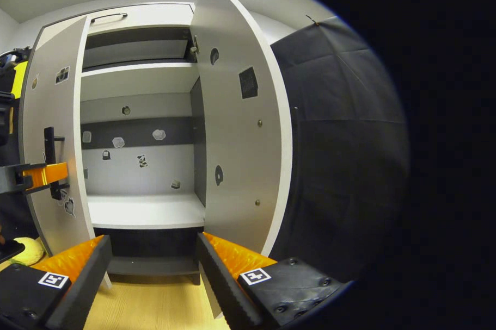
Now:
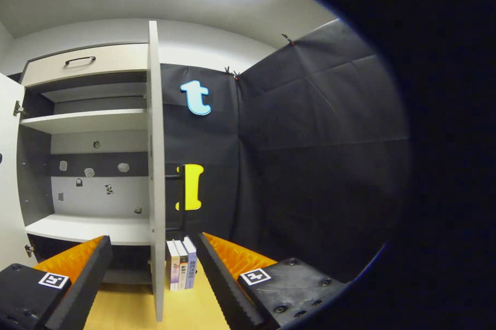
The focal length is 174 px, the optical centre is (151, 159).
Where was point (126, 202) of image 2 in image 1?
[161, 176]
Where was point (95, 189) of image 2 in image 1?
[126, 162]
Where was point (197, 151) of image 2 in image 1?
hidden
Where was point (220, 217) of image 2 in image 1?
hidden
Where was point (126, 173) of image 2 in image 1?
[162, 141]
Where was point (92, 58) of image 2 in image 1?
[123, 14]
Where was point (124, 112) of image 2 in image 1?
[172, 65]
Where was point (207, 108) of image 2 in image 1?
hidden
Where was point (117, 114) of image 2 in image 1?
[159, 68]
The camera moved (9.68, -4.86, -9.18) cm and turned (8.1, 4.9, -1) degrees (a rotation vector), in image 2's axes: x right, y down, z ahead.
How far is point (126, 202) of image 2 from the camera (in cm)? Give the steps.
Same point in image 1: (161, 176)
Lens distortion: too large to triangulate
Depth ≈ 74.5 cm
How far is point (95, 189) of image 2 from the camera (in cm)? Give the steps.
Same point in image 1: (126, 162)
Lens distortion: too large to triangulate
Depth ≈ 74.5 cm
